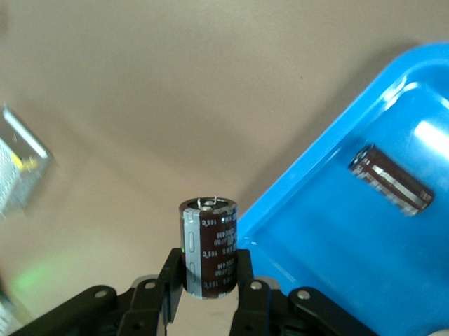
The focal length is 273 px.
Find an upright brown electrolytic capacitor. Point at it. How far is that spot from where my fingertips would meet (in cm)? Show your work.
Where the fingertips would meet: at (209, 273), depth ≈ 16.4 cm
Upright brown electrolytic capacitor: at (209, 245), depth ≈ 13.0 cm
Forward = object depth − fingertip depth = 13.0 − 16.4 = -3.4 cm
Right of the fingertips ≈ 0.2 cm
Down from the fingertips ≈ -2.7 cm
Total distance = √(forward² + right² + down²) = √((-3.4)² + 0.2² + (-2.7)²) = 4.3 cm
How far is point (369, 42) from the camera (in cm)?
21.8
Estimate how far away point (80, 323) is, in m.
0.095
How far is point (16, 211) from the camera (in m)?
0.419
